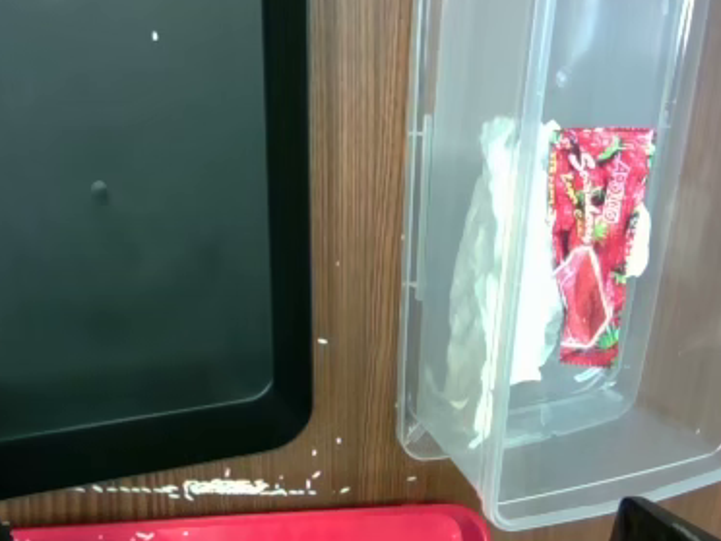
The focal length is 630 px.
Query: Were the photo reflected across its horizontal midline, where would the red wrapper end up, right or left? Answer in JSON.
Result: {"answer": "right"}
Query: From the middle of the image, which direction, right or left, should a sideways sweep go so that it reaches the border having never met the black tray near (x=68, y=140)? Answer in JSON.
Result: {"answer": "right"}
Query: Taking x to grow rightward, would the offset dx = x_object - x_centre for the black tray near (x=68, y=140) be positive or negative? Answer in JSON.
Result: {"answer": "negative"}
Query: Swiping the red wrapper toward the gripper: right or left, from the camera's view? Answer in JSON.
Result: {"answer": "left"}
